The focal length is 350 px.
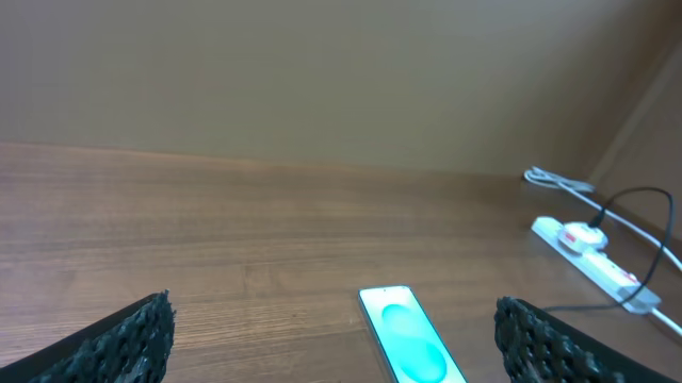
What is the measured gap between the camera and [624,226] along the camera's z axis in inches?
30.68

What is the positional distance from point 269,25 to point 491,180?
61.2 centimetres

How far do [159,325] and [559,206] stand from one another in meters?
0.891

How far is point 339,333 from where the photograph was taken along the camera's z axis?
0.351m

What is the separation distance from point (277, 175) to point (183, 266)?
0.871 feet

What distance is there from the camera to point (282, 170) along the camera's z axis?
2.065 ft

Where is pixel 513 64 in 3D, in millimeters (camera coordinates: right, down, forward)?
(353, -264, 705)

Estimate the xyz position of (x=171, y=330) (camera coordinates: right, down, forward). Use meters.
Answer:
(-0.048, 0.039, 0.096)

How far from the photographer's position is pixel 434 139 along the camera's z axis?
29.56 inches

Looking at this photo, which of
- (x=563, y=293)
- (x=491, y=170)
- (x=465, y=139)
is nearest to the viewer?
(x=563, y=293)

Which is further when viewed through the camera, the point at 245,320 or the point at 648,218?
the point at 648,218

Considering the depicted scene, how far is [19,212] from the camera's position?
15.57 inches

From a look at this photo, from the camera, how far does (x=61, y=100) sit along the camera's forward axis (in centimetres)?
50.6

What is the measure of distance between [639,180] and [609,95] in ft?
0.735

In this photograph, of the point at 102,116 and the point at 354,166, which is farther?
the point at 354,166

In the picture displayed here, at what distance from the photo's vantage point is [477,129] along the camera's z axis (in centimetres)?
77.0

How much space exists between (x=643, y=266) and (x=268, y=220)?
0.680 meters

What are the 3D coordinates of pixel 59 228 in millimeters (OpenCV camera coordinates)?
(-321, 40, 388)

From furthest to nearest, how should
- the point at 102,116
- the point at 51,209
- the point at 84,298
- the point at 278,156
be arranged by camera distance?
1. the point at 278,156
2. the point at 102,116
3. the point at 51,209
4. the point at 84,298

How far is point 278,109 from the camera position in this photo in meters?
0.611

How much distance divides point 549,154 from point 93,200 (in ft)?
3.183

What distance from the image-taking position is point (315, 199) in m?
0.570

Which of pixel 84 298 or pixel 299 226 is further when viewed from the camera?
pixel 299 226
